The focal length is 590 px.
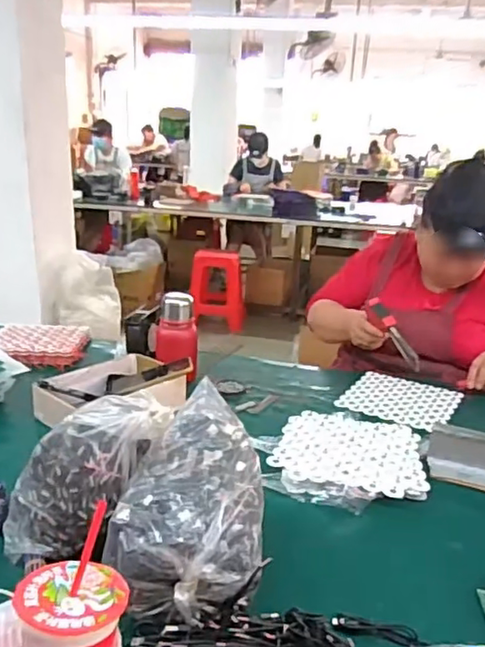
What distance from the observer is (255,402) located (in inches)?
46.49

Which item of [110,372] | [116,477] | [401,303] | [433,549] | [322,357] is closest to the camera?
[116,477]

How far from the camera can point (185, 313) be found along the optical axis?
123.6 centimetres

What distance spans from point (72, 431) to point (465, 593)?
51.4 centimetres

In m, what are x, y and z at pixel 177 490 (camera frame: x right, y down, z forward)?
(-0.073, 0.186, 0.645)

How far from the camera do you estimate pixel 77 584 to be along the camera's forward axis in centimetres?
48.3

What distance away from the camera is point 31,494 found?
2.290 feet

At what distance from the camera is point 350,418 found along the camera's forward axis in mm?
1090

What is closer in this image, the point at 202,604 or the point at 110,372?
the point at 202,604

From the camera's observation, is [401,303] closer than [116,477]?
No

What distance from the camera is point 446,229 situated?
133.6cm

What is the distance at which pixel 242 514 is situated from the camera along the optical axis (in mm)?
640

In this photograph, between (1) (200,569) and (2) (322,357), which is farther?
(2) (322,357)

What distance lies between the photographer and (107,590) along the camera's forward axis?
19.25 inches

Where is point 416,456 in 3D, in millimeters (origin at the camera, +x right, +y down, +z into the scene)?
(287, 221, 970)

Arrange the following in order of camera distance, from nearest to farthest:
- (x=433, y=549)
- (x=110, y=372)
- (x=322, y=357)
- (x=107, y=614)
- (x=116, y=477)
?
(x=107, y=614)
(x=116, y=477)
(x=433, y=549)
(x=110, y=372)
(x=322, y=357)

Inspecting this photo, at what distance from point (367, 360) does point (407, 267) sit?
0.844ft

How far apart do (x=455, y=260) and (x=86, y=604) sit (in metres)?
1.16

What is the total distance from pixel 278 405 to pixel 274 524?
37.6 cm

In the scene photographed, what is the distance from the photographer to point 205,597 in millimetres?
586

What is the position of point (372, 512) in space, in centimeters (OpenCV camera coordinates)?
(18.9, 27.5, 84.4)

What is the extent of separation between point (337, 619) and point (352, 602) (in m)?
0.06

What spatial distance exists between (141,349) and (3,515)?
0.57 metres
